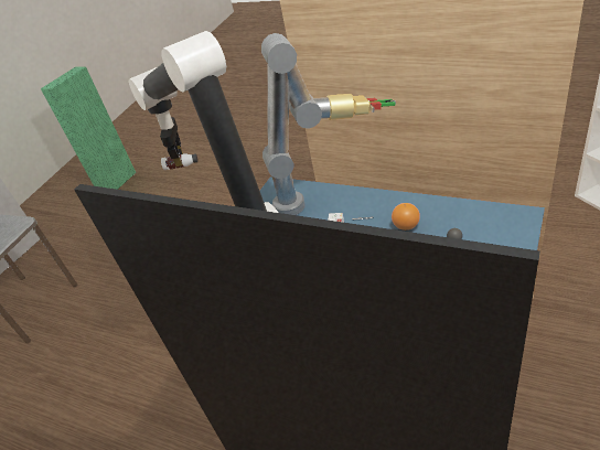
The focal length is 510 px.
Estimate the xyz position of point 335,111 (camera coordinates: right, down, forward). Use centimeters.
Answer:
(10.6, -33.2, 151.8)

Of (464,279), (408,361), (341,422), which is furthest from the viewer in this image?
(341,422)

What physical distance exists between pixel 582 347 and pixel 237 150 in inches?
60.79

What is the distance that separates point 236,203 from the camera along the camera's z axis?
1.38m

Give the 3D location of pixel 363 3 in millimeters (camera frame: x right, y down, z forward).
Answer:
(204, -708, 1668)

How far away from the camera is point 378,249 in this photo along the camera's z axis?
0.85 meters

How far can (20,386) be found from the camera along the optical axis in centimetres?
231.4

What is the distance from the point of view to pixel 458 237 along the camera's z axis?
1402mm

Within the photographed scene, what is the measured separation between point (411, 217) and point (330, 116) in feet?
1.26

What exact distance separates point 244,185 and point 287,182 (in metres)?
0.28

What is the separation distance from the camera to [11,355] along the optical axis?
8.119 ft

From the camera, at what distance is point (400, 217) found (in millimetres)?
1465

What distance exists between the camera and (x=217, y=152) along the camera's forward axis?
129.7 cm

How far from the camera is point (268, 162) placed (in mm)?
1541

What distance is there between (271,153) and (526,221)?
2.496ft

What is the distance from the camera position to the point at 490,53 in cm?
159.6

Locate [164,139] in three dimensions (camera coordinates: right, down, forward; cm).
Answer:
(-43.7, -27.7, 168.2)

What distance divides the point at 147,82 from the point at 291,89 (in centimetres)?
43.2

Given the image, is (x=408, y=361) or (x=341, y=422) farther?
(x=341, y=422)

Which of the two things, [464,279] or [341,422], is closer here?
[464,279]

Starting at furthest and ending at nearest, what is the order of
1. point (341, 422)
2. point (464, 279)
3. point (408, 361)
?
point (341, 422) > point (408, 361) > point (464, 279)

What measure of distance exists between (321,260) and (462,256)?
0.26 metres
